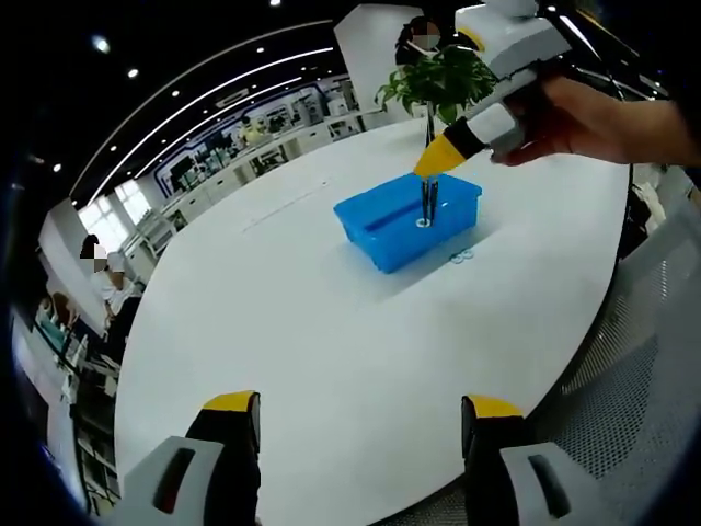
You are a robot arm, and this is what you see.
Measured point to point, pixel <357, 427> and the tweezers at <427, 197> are 8 inches apart.
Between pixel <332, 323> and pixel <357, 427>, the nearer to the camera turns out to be pixel <357, 427>.
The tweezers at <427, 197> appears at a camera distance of 8 inches.
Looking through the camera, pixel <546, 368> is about 6 inches away.
